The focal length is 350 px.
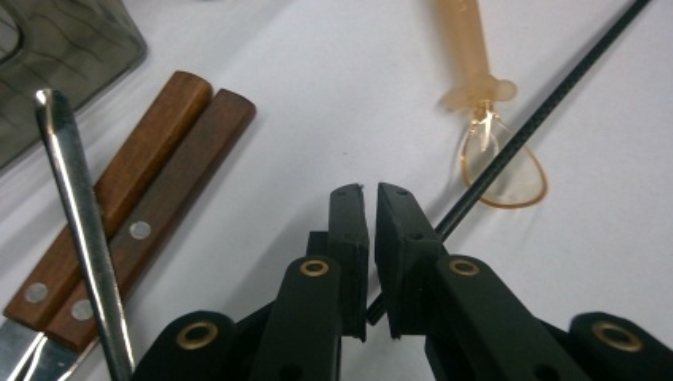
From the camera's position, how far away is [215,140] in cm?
12.7

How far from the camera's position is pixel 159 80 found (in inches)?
5.82

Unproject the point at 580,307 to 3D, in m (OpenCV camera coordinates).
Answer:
(0.085, 0.041, 0.120)

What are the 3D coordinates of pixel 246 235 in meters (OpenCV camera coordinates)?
(-0.032, 0.016, 0.124)

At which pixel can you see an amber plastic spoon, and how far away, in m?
(476,48), 0.159 m

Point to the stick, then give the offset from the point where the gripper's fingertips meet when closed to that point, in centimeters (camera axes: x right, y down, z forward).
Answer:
(524, 135), offset (6.9, -3.0, 3.0)

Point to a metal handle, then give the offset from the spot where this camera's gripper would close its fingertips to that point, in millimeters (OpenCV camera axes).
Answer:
(78,215), offset (-90, 0, -7)

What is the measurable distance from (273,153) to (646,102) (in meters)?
0.17

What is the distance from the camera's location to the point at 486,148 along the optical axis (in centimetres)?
14.2

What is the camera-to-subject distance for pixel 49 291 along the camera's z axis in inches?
4.04

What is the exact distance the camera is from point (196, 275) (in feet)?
0.39

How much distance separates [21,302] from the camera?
0.10m

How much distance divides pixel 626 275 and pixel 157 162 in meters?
0.17

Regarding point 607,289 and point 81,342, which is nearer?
point 81,342

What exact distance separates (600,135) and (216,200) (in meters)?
0.16

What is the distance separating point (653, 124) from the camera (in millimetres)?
151

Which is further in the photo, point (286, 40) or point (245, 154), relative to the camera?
point (286, 40)

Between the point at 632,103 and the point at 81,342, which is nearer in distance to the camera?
the point at 81,342

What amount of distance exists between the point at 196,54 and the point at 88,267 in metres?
0.10

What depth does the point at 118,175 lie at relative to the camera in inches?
4.62
